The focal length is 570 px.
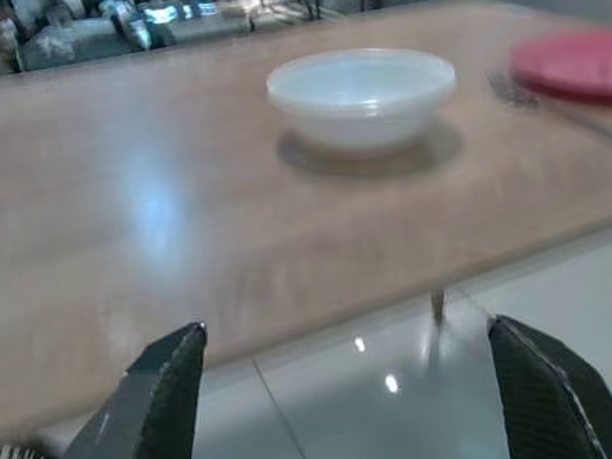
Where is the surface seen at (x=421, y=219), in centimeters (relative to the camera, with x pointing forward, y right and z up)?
(38.8, 7.9, 0.7)

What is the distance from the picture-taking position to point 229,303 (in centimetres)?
32.8

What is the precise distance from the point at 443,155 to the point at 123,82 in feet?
1.564

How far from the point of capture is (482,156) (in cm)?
45.8

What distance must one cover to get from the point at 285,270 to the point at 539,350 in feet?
0.866

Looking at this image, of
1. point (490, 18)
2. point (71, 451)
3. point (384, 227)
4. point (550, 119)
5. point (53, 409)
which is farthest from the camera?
point (490, 18)

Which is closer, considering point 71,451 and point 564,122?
point 71,451

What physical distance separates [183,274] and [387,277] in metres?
0.126

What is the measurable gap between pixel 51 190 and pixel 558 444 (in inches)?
18.54

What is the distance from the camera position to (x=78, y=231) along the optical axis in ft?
1.345

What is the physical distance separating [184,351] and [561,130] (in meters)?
0.468

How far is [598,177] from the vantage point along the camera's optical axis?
1.360ft

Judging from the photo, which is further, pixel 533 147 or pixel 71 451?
pixel 533 147

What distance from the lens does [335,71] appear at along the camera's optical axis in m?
0.550

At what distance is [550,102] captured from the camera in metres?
0.543

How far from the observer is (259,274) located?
348 mm

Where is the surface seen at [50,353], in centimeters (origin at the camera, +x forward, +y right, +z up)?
(29.9, -13.8, -6.7)

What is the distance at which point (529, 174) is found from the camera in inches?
16.81

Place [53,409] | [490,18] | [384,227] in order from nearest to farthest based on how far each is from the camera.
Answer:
1. [53,409]
2. [384,227]
3. [490,18]

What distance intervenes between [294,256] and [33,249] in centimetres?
18.5

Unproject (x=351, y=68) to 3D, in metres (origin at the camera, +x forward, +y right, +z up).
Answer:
(0.553, 0.043, 0.154)

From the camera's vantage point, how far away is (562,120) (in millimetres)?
504

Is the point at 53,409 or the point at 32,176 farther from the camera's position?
the point at 32,176
